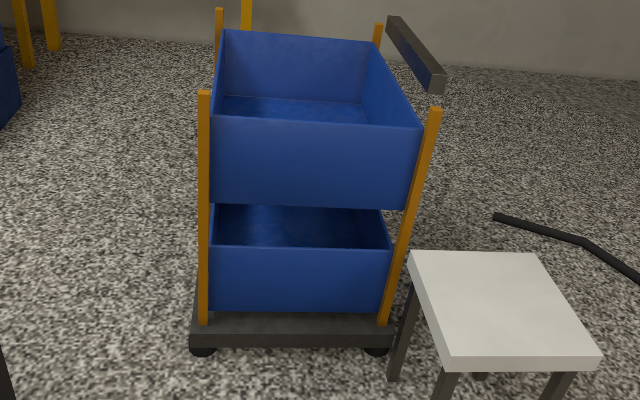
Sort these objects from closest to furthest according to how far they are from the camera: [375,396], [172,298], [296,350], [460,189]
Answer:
[375,396] → [296,350] → [172,298] → [460,189]

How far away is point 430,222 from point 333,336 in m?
1.054

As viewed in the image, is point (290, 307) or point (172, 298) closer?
point (290, 307)

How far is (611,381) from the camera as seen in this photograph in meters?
1.986

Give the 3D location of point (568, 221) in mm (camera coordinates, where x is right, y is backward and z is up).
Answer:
(1323, -2880, -114)

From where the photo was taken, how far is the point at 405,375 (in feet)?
6.215

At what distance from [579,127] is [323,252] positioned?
10.015 ft

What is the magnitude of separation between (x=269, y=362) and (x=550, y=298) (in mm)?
939

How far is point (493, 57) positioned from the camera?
4.873 meters

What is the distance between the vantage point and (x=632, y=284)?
2.489 m

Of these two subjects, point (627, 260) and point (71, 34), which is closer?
point (627, 260)

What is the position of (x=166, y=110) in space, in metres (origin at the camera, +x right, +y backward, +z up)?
(-0.966, -3.406, 0.564)

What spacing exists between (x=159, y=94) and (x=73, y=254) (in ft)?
5.475

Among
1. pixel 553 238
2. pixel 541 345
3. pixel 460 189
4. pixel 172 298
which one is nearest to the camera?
pixel 541 345

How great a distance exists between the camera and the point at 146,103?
11.335 feet

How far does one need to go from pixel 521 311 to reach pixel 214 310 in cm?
97.0

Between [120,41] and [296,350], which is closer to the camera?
[296,350]

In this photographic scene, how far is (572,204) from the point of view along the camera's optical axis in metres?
3.037

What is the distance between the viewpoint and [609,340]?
7.098 feet

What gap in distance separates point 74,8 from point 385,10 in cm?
250.4

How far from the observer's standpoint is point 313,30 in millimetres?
4568

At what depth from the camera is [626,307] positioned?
7.700 feet

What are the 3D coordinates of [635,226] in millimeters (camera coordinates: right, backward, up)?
(1704, -2921, -143)
